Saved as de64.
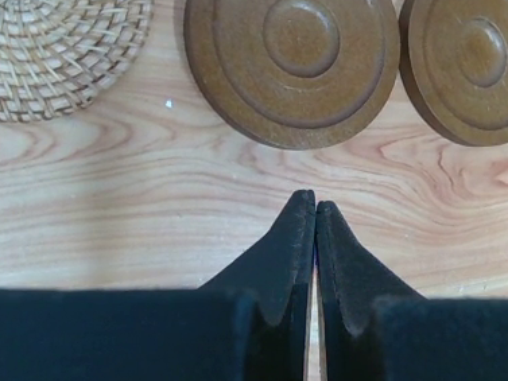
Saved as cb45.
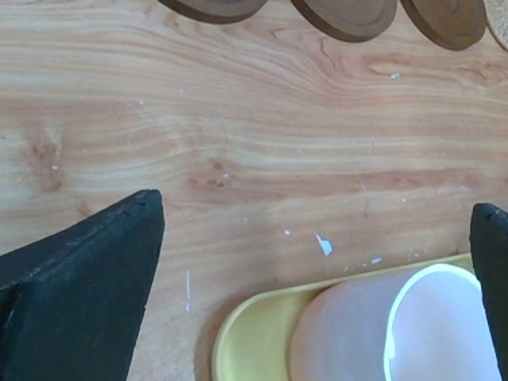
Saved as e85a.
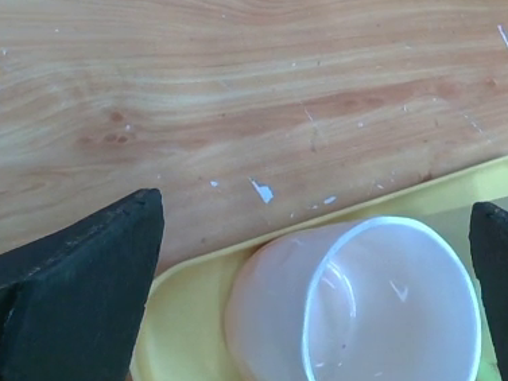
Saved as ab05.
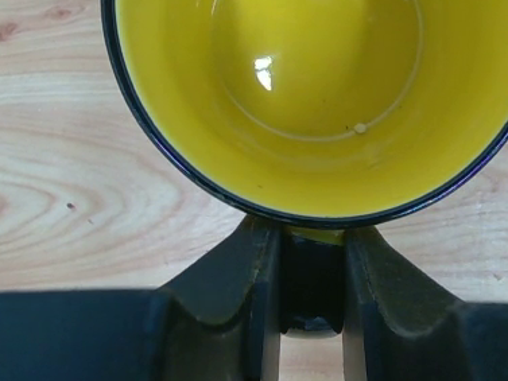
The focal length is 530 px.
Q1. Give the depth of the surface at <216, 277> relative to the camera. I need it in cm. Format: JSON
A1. {"estimate_cm": 9.0}

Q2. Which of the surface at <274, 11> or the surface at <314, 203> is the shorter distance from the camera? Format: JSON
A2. {"estimate": "surface at <314, 203>"}

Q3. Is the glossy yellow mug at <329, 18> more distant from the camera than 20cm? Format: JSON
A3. {"estimate": false}

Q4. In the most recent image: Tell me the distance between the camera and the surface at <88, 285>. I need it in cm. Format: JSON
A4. {"estimate_cm": 21.3}

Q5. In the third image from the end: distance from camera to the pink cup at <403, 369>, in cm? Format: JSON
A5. {"estimate_cm": 31.4}

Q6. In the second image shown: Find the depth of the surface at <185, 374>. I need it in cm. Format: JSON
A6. {"estimate_cm": 27.7}

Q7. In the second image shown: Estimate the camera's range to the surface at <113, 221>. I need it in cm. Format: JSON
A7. {"estimate_cm": 12.3}

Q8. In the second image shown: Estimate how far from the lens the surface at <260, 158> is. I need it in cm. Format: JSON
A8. {"estimate_cm": 32.9}

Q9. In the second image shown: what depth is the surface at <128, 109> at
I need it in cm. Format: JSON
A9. {"estimate_cm": 29.7}

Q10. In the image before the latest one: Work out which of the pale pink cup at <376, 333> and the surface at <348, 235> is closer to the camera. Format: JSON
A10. {"estimate": "surface at <348, 235>"}

